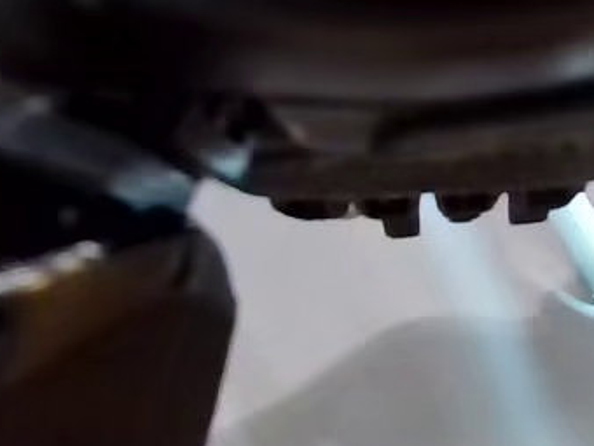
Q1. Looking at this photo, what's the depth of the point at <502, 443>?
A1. The camera is 0.66 metres from the point at <502, 443>.

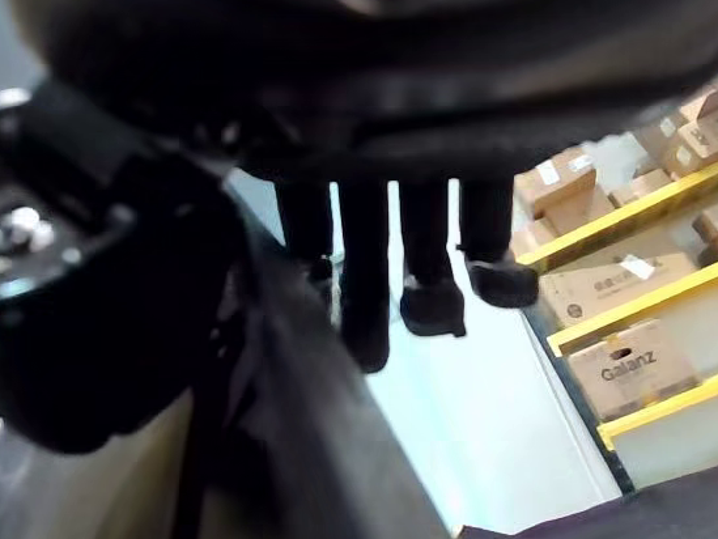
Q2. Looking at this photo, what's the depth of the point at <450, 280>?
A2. The camera is 0.13 metres from the point at <450, 280>.

